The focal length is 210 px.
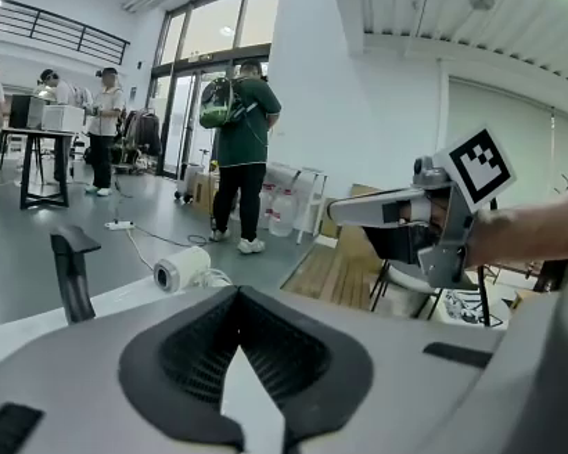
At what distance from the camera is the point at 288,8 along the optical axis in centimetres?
211.9

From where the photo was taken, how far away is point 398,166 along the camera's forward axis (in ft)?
7.519

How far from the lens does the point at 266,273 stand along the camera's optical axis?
1545 millimetres

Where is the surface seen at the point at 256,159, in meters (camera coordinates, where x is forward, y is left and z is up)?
(1.527, 0.196, 0.510)

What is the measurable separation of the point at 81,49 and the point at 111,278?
590.3cm

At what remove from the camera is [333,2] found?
6.304 feet

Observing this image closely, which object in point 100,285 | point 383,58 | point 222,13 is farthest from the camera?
point 222,13

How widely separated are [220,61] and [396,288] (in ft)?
14.009

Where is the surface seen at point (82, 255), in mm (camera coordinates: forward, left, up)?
(194, 250, -50)

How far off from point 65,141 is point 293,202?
7.995ft

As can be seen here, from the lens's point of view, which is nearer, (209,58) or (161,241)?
(161,241)

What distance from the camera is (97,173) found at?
185.1 cm

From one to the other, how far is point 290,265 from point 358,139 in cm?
168.6

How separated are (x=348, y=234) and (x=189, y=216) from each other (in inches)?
73.74

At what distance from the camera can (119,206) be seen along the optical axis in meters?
1.780

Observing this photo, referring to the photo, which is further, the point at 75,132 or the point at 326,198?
the point at 326,198

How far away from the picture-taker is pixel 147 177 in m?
3.369

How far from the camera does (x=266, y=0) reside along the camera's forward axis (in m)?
2.389

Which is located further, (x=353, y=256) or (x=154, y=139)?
(x=154, y=139)

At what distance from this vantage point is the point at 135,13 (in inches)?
114.11

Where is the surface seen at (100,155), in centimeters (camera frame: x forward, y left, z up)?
(177.6, 215.6, 78.3)

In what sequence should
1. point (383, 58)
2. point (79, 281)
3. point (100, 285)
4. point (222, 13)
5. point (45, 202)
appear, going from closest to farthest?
point (79, 281), point (100, 285), point (45, 202), point (383, 58), point (222, 13)

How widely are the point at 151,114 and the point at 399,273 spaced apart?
4749 millimetres
